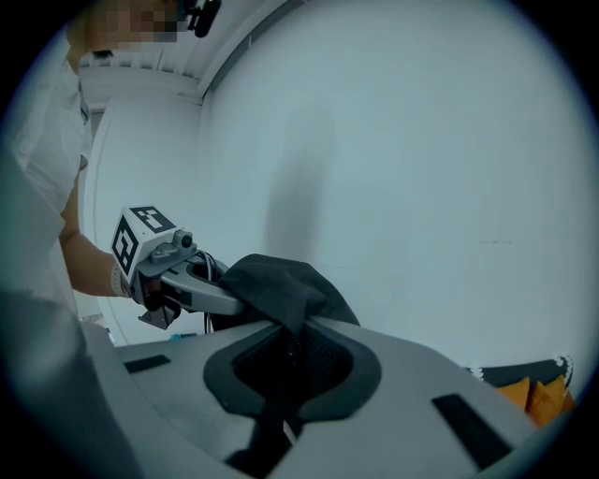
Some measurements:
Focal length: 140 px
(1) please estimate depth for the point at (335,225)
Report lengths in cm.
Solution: 42.7 centimetres
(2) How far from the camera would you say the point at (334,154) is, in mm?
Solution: 394 millimetres
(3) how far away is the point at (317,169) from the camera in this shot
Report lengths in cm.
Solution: 43.9 centimetres
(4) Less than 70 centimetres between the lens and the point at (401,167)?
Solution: yes
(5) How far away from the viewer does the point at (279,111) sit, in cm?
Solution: 50.3 centimetres
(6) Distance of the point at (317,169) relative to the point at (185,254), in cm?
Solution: 43.4 centimetres
